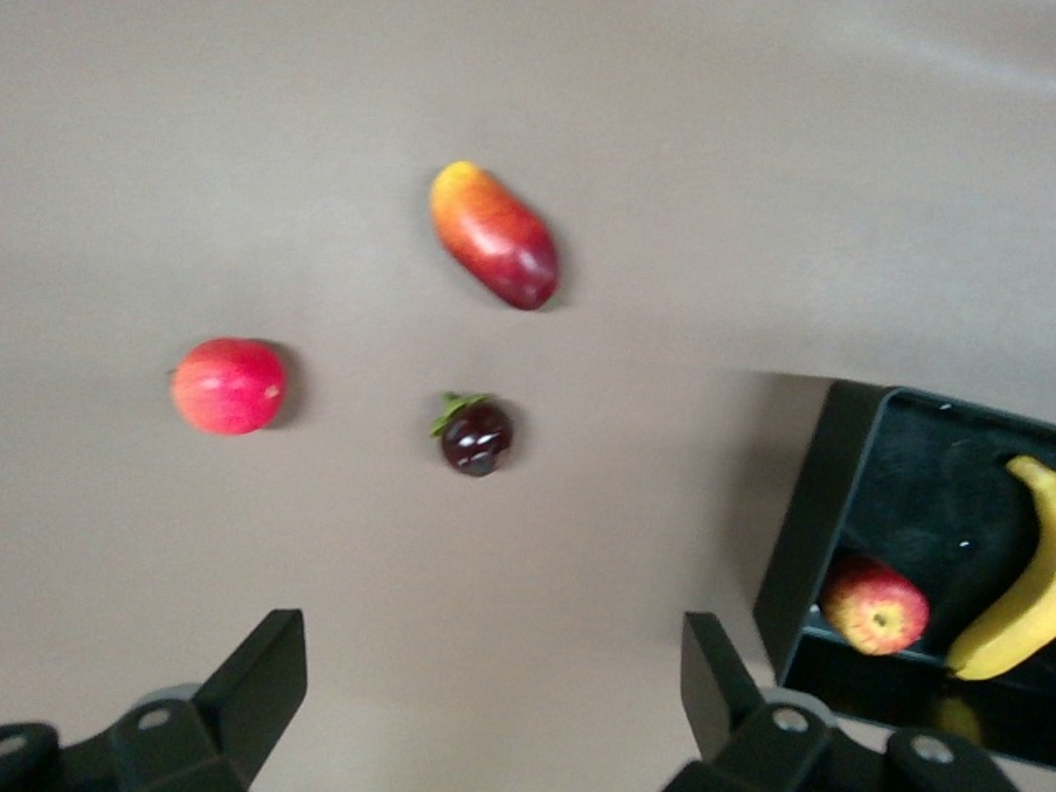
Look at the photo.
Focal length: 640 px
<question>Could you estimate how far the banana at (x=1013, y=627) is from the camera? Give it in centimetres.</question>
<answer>51 centimetres, roughly.</answer>
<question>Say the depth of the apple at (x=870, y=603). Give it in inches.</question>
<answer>About 19 inches from the camera.</answer>
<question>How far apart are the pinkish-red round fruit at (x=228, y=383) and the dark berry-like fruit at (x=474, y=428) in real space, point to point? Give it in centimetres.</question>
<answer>Looks like 18 centimetres.</answer>
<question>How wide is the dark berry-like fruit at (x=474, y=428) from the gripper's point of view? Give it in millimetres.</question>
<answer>I'd estimate 60 millimetres.</answer>
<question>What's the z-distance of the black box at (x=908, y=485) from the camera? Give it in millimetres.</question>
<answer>That's 528 millimetres.</answer>
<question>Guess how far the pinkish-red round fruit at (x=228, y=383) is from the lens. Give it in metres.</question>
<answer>Depth: 0.47 metres.</answer>
